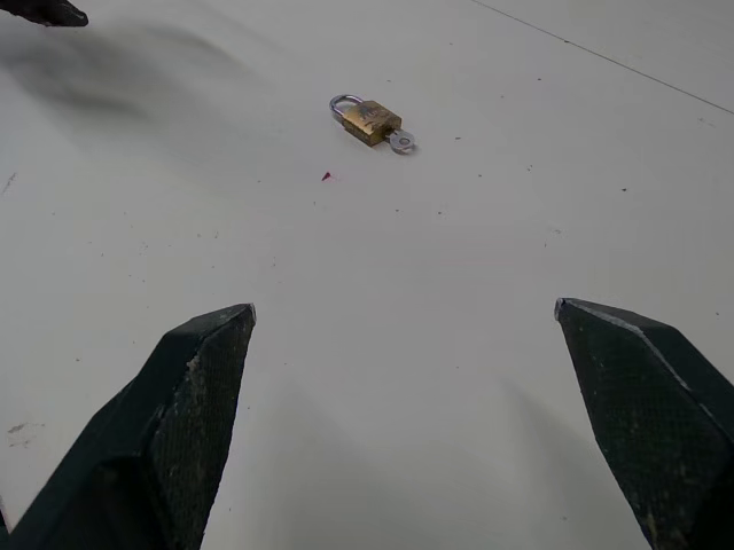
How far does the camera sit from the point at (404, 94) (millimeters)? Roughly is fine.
About 262 mm.

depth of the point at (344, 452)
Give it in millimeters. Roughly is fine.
About 128 mm.

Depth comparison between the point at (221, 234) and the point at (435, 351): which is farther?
The point at (221, 234).

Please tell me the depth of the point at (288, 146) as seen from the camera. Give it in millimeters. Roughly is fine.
About 234 mm.

